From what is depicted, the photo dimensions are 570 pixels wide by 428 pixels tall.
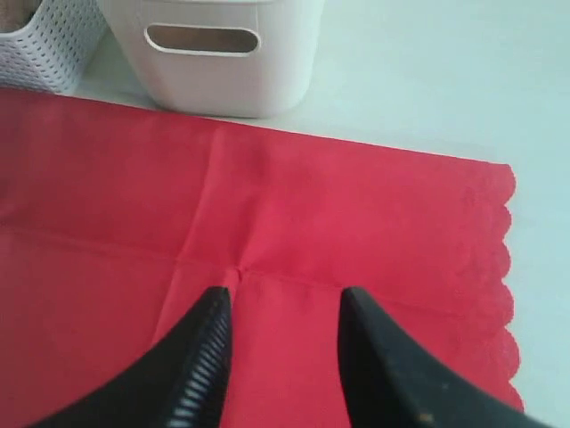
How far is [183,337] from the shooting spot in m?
0.088

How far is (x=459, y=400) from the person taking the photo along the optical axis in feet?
0.222

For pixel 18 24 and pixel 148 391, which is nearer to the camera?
pixel 148 391

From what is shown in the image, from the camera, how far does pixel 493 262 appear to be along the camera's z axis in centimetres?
33.9

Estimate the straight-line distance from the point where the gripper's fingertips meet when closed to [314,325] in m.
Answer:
0.212

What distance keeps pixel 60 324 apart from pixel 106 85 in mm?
226

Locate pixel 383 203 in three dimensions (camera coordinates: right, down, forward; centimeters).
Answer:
(8.2, 0.5, 36.1)

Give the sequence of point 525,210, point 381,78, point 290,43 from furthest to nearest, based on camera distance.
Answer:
point 381,78 > point 525,210 > point 290,43

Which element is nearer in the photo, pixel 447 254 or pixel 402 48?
pixel 447 254

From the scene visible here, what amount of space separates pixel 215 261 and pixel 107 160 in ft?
0.448

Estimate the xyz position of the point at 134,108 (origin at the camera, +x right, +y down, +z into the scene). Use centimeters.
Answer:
(-13.8, -8.2, 40.7)

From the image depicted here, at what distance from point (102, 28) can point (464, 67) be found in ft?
1.175

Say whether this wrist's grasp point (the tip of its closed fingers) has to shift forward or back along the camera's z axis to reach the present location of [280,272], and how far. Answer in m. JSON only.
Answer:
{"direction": "forward", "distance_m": 0.219}

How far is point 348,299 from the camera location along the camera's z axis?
0.108 metres

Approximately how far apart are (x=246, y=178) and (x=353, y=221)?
0.319 ft

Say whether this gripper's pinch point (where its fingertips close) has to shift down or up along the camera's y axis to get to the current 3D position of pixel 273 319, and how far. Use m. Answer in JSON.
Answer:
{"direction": "down", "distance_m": 0.056}

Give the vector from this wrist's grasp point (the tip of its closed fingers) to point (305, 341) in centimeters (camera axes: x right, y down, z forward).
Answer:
(1.5, 7.1, 19.8)

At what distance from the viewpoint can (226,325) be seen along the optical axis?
0.349ft

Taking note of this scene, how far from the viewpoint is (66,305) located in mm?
335

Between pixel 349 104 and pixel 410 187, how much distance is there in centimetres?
9.9

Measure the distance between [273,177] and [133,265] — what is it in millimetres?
133

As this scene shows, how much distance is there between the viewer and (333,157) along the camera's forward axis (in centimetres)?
38.0

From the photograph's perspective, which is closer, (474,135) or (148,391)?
(148,391)

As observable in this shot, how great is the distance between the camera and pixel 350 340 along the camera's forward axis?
0.103 metres

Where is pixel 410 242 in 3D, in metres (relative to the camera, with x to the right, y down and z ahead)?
(0.100, 0.036, 0.347)

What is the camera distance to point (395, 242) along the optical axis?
0.347 meters

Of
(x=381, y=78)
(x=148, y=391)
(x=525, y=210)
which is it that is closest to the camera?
(x=148, y=391)
